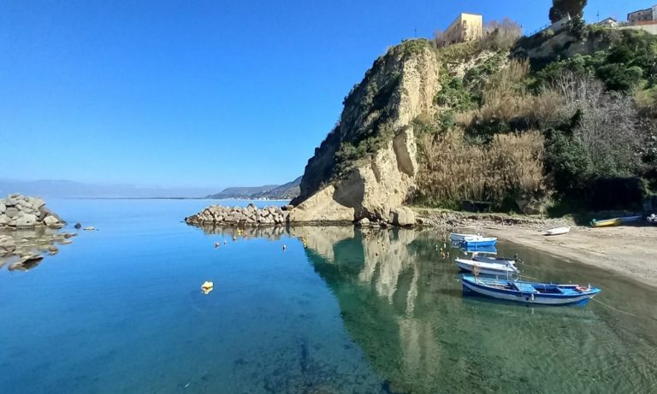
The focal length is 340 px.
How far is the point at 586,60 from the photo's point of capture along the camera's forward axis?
47.2 m

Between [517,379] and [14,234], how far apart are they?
5085 centimetres

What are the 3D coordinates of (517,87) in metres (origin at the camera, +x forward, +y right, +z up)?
(51.56, 28.97, 16.82)

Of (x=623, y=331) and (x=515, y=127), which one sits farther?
(x=515, y=127)

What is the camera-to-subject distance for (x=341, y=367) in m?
10.2

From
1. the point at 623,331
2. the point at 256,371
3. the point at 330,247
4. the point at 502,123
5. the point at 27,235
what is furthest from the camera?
the point at 502,123

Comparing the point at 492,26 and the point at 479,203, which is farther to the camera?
the point at 492,26

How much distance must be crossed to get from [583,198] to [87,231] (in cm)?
6114

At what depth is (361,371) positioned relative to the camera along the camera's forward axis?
32.4 feet

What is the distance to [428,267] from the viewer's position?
2231 cm

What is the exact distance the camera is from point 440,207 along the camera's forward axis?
4566 cm

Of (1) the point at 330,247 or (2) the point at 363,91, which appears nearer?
(1) the point at 330,247

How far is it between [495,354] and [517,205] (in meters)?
32.9

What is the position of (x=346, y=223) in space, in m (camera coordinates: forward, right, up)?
(47.53, 2.60, -3.75)

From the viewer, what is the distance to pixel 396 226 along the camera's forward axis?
142ft

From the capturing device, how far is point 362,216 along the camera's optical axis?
1861 inches

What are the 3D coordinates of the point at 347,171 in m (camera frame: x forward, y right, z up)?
(47.16, 2.70, 3.60)

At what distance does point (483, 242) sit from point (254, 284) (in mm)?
17627

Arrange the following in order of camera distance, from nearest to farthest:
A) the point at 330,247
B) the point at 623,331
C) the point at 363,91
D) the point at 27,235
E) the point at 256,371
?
the point at 256,371 < the point at 623,331 < the point at 330,247 < the point at 27,235 < the point at 363,91

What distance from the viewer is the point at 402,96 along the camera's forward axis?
167 ft

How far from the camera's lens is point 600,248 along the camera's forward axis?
77.9 ft

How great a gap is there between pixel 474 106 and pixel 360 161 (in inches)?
874

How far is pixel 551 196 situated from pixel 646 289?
23.9 meters
